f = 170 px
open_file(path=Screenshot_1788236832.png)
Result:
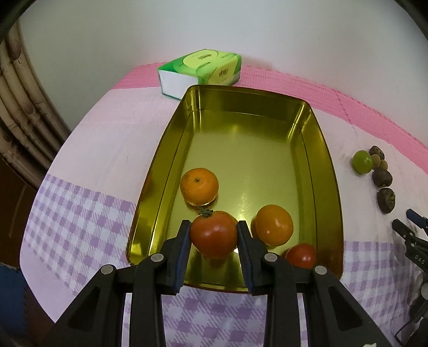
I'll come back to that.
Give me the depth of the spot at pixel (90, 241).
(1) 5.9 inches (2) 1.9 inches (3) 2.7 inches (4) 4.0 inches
(1) 5.9 inches

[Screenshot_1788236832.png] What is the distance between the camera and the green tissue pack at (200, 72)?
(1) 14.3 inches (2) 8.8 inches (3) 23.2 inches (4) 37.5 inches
(2) 8.8 inches

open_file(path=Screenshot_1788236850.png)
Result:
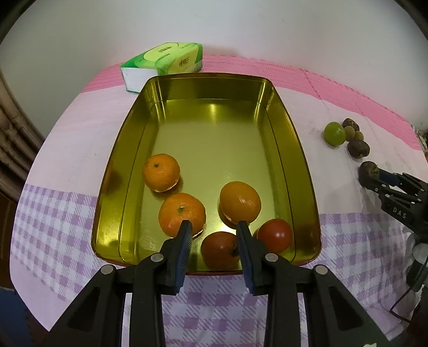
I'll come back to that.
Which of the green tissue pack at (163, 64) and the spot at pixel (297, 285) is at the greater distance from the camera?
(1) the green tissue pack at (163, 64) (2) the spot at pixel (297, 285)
(1) the green tissue pack at (163, 64)

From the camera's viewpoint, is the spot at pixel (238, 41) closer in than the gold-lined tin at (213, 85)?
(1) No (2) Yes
(1) No

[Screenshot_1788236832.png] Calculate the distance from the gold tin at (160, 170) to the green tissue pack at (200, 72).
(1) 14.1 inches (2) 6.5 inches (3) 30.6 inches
(2) 6.5 inches

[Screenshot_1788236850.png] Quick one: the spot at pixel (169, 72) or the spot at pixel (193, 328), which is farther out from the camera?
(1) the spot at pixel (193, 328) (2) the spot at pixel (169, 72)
(2) the spot at pixel (169, 72)

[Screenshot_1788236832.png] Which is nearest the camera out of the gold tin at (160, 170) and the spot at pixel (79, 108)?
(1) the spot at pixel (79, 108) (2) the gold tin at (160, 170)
(2) the gold tin at (160, 170)

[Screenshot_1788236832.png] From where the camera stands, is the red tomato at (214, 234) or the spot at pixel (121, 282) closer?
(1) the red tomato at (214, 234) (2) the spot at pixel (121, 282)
(2) the spot at pixel (121, 282)

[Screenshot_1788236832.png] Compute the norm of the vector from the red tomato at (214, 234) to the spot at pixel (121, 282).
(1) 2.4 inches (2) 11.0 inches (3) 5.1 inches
(1) 2.4 inches

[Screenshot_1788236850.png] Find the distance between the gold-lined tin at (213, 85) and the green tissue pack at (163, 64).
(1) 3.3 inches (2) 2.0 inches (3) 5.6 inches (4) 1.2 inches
(1) 3.3 inches

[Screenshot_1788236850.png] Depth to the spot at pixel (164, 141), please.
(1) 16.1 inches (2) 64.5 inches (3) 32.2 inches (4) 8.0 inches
(4) 8.0 inches

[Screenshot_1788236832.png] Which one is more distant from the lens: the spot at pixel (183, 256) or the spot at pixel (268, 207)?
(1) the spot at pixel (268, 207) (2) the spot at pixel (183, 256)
(1) the spot at pixel (268, 207)

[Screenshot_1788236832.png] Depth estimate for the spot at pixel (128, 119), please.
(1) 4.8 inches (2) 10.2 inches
(2) 10.2 inches

